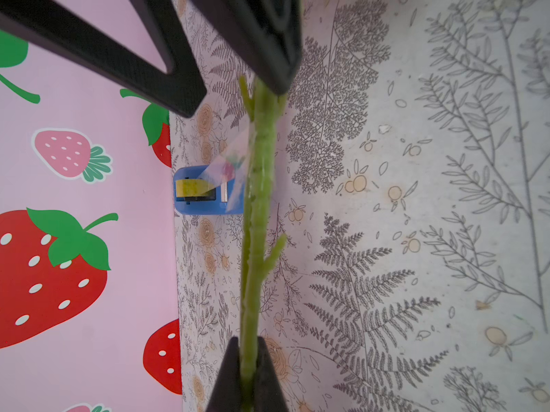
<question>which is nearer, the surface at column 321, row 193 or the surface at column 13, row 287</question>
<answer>surface at column 321, row 193</answer>
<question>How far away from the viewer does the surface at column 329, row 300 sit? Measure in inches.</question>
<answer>7.8</answer>
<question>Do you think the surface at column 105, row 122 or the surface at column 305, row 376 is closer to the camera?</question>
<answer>surface at column 305, row 376</answer>
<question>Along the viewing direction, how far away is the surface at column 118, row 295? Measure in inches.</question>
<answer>13.4</answer>
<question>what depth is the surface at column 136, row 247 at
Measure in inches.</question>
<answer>14.3</answer>
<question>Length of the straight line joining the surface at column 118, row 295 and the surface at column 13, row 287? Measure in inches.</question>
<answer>4.8</answer>
